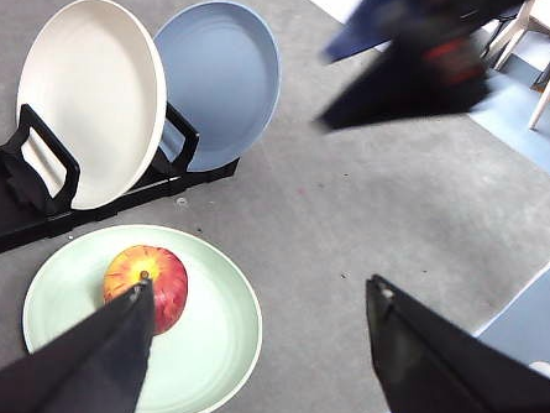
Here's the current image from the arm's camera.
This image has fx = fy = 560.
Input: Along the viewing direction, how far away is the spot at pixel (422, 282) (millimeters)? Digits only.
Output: 650
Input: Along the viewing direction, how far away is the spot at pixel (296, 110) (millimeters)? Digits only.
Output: 828
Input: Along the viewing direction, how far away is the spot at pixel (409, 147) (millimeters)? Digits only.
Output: 849
